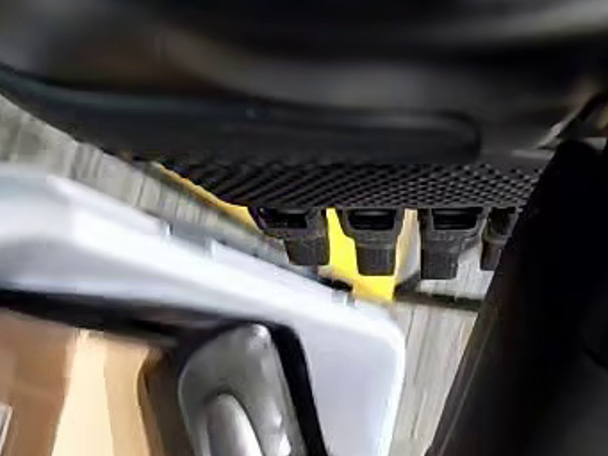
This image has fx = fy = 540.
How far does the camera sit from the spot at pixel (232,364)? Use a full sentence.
The scene depth at the spot at pixel (232,364) is 0.401 metres.

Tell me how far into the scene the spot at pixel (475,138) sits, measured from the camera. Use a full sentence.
The distance from the camera to the spot at pixel (475,138) is 0.064 metres.

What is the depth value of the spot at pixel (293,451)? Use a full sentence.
Along the camera's viewing axis, the spot at pixel (293,451) is 0.427 metres out.

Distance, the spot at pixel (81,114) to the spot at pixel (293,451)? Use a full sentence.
The spot at pixel (81,114) and the spot at pixel (293,451) sit about 0.405 metres from each other.

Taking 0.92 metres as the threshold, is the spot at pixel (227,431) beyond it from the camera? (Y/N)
N

